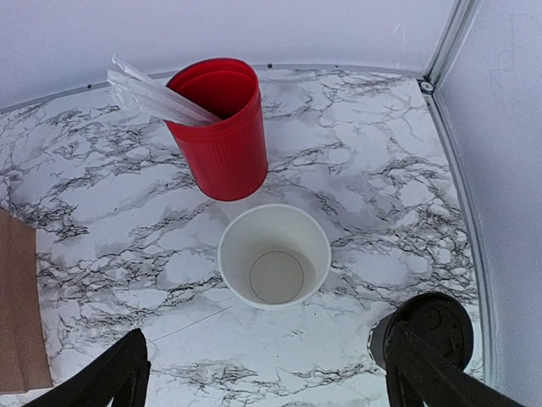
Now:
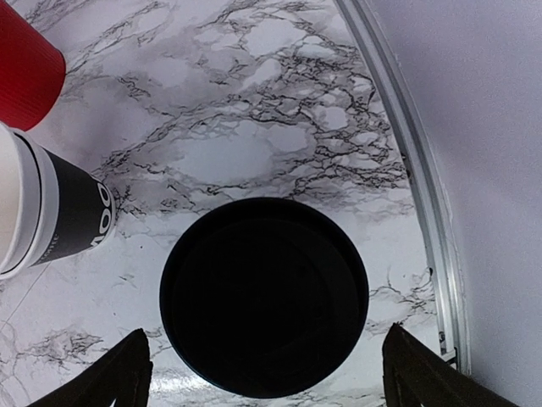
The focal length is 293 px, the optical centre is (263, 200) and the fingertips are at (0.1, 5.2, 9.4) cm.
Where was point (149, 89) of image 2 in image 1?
[336, 209]
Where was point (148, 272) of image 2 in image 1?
[315, 332]
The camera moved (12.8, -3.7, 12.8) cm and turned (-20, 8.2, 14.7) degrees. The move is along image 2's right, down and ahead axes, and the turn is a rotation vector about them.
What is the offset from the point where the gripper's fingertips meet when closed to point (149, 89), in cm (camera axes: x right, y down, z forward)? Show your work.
Match in image 1: (336, 209)
Lens distortion: too large to triangulate
Depth by eye: about 23.6 cm
Right of the camera: about -10.3 cm
Down from the camera: about -10.0 cm
Offset = (right, down, depth) - fingertips = (-10.3, -10.0, 23.6) - (0.1, 5.2, 9.4) = (-10.4, -15.2, 14.2) cm
Between the fingers? no
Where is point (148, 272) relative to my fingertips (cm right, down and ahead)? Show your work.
Match in image 1: (315, 332)
Lens distortion: too large to triangulate
Depth by eye: about 22.1 cm
Right of the camera: about -9.4 cm
Down from the camera: about 5.8 cm
Offset = (right, down, depth) - fingertips = (-9.4, 5.8, 22.1) - (0.1, 5.2, 9.4) = (-9.5, 0.6, 12.7) cm
Between the fingers? no
